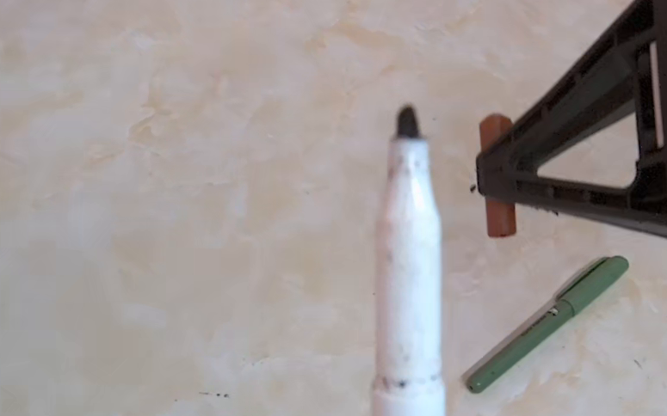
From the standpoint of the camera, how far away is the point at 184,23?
46.5 cm

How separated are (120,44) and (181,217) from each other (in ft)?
0.496

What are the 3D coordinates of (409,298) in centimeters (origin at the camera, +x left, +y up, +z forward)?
(-1.0, -1.1, 7.4)

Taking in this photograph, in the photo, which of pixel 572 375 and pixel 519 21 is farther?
pixel 519 21

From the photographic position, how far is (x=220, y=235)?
1.144 ft

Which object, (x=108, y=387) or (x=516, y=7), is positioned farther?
(x=516, y=7)

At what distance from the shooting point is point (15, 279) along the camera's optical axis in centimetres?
32.0

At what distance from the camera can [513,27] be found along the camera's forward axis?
0.514 metres

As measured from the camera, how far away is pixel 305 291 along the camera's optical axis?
0.329m

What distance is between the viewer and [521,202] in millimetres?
199

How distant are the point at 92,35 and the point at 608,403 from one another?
0.406 meters

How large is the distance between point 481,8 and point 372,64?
0.134 m

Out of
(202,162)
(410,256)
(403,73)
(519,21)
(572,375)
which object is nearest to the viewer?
(410,256)

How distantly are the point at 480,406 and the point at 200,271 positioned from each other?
170 millimetres

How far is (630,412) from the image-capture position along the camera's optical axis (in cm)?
29.5

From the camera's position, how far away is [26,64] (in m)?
0.421

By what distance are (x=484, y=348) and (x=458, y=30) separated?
28.0 centimetres

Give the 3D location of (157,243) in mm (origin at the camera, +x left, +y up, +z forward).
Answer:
(96, -22, 341)

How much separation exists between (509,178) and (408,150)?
0.141 metres

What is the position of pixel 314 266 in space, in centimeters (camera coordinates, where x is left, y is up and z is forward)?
(0.9, -3.4, 34.1)

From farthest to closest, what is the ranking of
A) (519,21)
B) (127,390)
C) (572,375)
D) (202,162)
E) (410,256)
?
(519,21) > (202,162) > (572,375) > (127,390) > (410,256)

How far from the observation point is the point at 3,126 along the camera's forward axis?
38.6cm

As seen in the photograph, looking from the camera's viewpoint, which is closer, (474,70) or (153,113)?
(153,113)
